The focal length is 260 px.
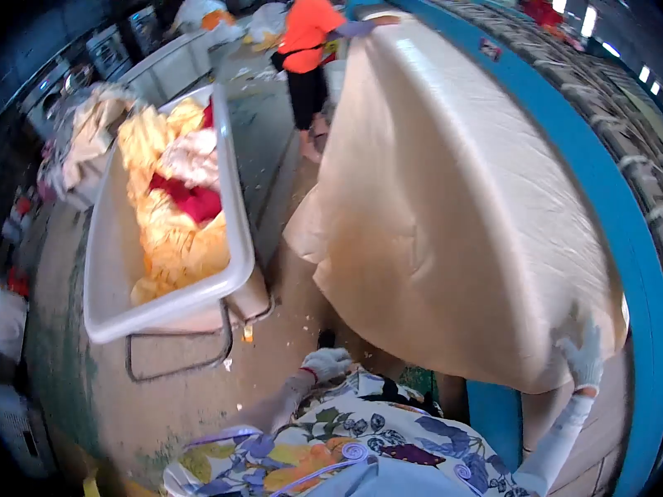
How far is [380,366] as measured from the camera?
1.22m

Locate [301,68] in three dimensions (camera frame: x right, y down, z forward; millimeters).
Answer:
(-181, -1014, 1160)

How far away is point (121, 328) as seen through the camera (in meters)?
0.61

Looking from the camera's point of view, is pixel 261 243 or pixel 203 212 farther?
pixel 261 243

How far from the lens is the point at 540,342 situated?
36.0 centimetres

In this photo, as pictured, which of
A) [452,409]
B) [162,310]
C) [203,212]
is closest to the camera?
[162,310]

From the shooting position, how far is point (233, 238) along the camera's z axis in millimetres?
654

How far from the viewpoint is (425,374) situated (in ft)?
4.02

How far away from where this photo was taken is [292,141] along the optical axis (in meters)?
1.91

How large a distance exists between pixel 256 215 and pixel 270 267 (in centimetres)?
37.0

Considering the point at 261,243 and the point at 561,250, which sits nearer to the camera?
the point at 561,250

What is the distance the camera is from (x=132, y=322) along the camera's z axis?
62.5 cm

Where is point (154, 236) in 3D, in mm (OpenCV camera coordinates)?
(-779, -50, 920)

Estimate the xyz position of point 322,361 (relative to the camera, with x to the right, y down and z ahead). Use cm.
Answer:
(-2.3, 25.4, 53.1)

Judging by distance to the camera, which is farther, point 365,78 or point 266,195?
point 266,195

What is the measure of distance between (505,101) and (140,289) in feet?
5.12

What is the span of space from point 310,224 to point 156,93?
8.585 ft

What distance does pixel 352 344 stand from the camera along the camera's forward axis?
1.30 meters

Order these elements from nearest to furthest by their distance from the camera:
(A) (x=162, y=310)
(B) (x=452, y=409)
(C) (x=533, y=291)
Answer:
(C) (x=533, y=291)
(A) (x=162, y=310)
(B) (x=452, y=409)

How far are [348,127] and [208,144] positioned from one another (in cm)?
91.0

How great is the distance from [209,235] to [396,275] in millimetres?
985

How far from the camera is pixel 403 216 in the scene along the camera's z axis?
4.985 ft

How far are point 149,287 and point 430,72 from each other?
1.43 m
